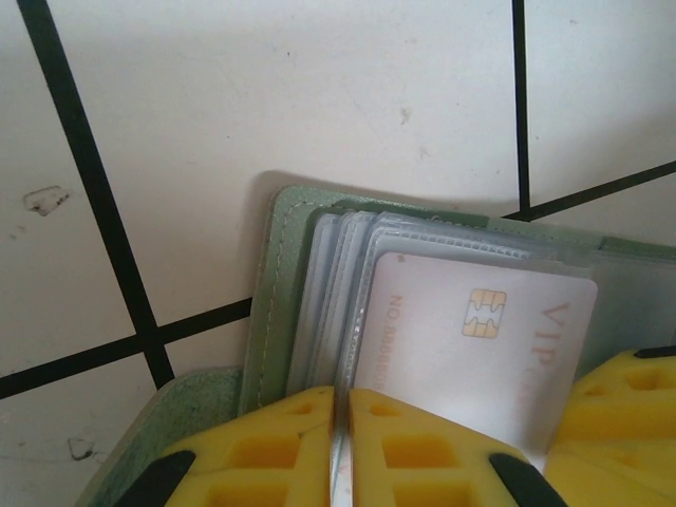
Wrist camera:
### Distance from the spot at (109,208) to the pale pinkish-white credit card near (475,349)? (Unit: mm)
82 mm

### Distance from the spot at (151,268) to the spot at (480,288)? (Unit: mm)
70 mm

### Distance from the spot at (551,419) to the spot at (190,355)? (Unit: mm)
89 mm

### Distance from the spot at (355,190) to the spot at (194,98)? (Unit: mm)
37 mm

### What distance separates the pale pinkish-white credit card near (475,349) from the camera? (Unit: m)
0.097 m

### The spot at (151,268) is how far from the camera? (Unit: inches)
3.1 in

